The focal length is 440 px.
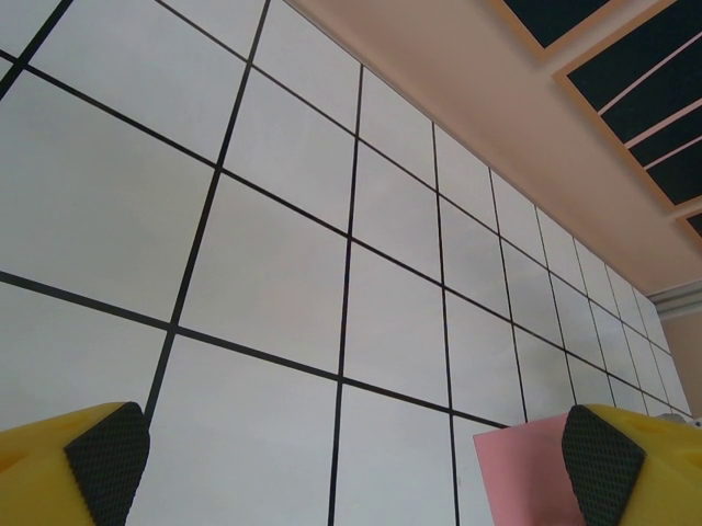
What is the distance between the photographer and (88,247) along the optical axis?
0.620 feet

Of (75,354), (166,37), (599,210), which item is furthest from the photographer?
(599,210)

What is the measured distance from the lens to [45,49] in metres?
0.210

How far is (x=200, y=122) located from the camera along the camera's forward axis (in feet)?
0.840

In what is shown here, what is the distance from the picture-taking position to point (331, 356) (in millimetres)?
254

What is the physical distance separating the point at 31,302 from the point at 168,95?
0.139m

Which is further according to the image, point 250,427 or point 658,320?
point 658,320

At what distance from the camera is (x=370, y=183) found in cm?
34.4

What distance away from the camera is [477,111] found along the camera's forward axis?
1.595ft

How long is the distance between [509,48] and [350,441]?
15.64 inches

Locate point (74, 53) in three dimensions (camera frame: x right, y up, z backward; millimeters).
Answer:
(-140, 109, -219)

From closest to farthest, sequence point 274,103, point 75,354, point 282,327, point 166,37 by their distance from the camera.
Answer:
point 75,354 → point 282,327 → point 166,37 → point 274,103

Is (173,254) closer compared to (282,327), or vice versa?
(173,254)

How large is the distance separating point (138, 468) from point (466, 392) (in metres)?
0.272

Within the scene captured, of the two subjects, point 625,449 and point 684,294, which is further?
point 684,294

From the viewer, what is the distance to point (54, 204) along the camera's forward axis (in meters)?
0.187

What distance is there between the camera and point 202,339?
0.207 m

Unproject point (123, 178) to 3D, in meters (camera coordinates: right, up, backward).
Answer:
(-0.111, 0.043, -0.212)

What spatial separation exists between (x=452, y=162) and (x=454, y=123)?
2.54 inches

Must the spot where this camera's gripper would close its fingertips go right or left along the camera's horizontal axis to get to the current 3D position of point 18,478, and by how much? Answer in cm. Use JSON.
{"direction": "left", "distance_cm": 5.0}

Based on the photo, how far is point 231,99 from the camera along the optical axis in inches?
11.02

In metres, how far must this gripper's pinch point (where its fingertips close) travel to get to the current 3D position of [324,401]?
0.151

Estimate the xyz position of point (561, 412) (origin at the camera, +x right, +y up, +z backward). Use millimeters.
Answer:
(199, -138, -405)

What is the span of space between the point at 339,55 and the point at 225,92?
0.151 metres

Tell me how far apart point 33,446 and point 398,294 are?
0.259 metres

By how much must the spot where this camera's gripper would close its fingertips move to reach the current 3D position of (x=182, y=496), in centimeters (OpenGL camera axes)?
(-7.0, -6.1, -8.3)

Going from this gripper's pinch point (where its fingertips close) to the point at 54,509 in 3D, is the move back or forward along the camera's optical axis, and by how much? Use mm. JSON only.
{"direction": "back", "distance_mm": 26}
